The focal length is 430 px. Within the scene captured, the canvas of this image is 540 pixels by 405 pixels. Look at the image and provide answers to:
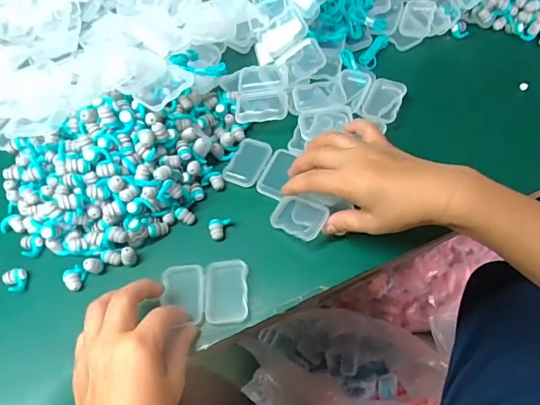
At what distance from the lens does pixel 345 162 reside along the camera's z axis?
363 millimetres

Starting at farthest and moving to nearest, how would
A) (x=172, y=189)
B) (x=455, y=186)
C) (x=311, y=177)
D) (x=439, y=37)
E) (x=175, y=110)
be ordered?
1. (x=439, y=37)
2. (x=175, y=110)
3. (x=172, y=189)
4. (x=311, y=177)
5. (x=455, y=186)

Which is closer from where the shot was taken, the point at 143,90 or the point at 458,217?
the point at 458,217

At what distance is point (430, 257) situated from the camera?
98.4 centimetres

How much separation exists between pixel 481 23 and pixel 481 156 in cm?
17.2

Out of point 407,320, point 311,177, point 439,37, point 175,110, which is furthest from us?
point 407,320

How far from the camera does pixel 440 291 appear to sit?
977mm

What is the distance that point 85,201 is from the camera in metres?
0.414

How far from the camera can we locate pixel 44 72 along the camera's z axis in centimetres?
49.9

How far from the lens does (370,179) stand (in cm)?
34.1

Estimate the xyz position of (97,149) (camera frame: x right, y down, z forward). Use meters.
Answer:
(-0.155, -0.048, 0.408)

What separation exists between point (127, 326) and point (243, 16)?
0.372 meters

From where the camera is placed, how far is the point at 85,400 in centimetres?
30.6

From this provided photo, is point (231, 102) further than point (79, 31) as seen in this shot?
No

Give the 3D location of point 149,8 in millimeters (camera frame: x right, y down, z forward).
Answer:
(-139, -227, 528)

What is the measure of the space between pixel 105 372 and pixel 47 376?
11.4 cm

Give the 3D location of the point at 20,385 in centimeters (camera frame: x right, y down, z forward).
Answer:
(-20.8, 15.5, 37.6)

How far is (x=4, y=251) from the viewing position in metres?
0.438

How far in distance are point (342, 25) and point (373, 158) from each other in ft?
0.822

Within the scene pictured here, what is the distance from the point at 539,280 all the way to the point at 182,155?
33.3cm

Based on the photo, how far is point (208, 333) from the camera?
1.234 ft

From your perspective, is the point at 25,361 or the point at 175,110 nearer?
the point at 25,361

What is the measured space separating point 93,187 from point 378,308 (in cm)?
76.7
